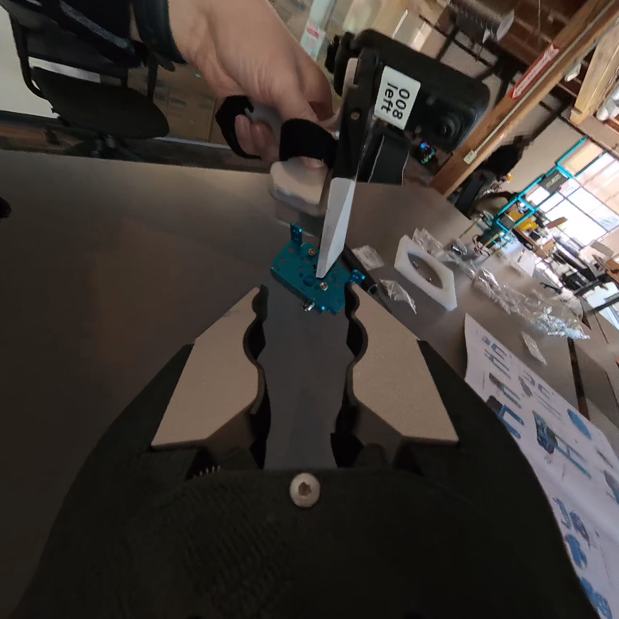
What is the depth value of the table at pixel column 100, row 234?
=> 19.6 cm.
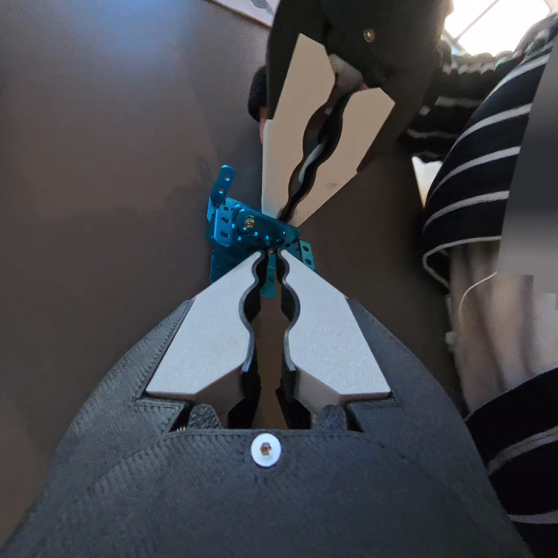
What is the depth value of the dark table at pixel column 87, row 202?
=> 12.5 cm.
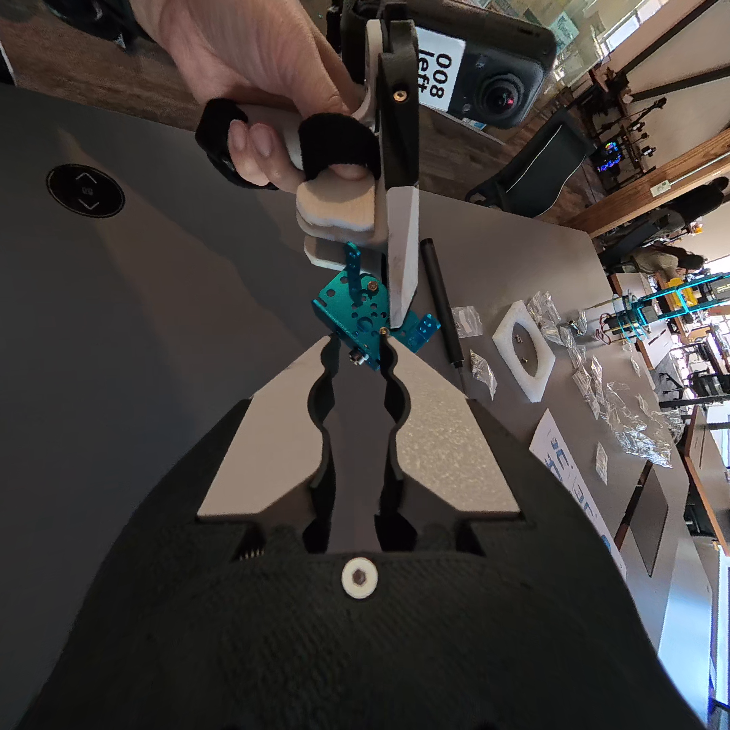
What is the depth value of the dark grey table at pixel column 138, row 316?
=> 18.5 cm.
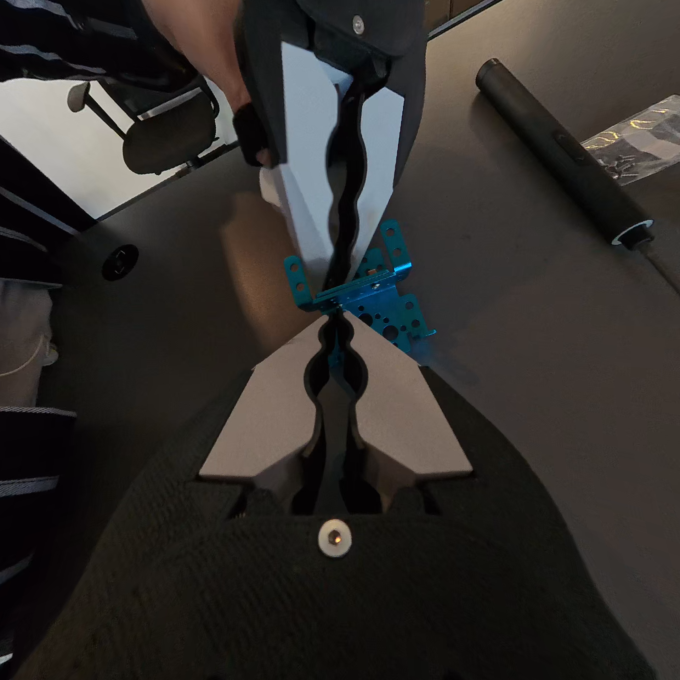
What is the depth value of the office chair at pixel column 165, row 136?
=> 147.8 cm.
